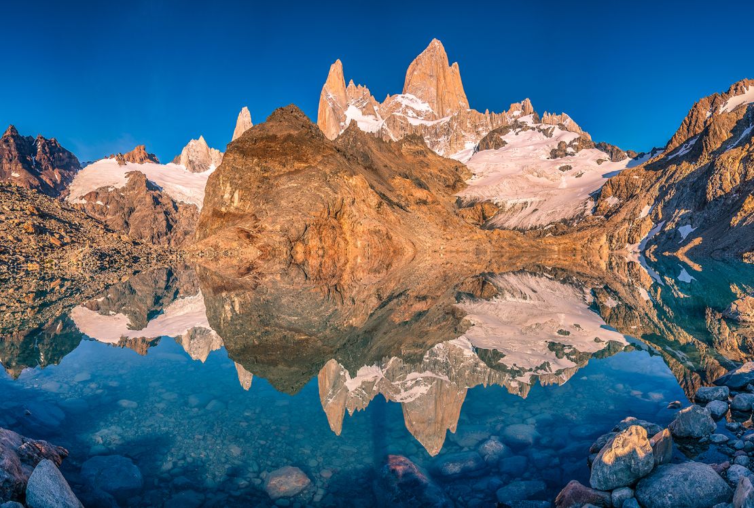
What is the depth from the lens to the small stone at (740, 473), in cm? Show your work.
Edges: (726, 475), (753, 475)
True span across the view ≈ 37.0 cm
Span in the image = 753 - 726 = 27 px
Focal length ≈ 420 px
Depth = focal length · true span / span in the image = 420 · 37.0 / 27 = 575.6 cm
